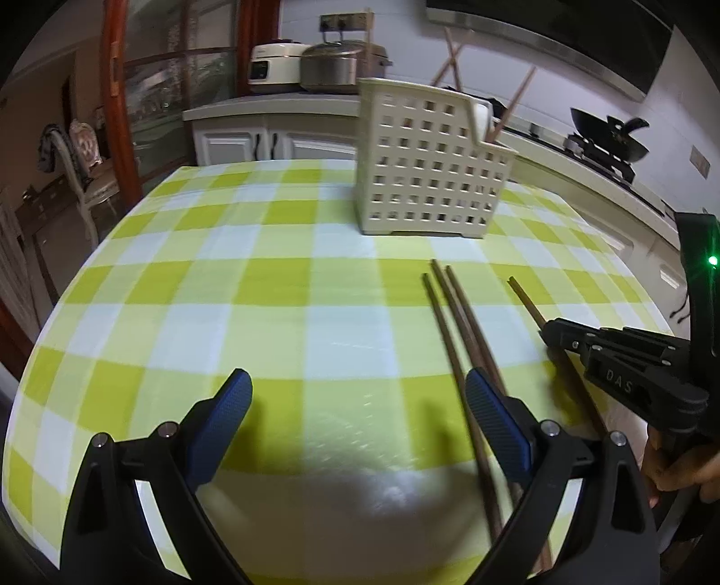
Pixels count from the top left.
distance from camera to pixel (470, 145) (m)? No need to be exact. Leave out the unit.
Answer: 0.21
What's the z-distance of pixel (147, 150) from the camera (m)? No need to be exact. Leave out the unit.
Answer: 0.74
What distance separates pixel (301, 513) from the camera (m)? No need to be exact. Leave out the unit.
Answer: 0.10
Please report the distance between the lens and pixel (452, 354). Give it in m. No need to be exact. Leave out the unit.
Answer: 0.17
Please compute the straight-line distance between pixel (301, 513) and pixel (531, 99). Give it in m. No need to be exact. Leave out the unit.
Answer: 1.29
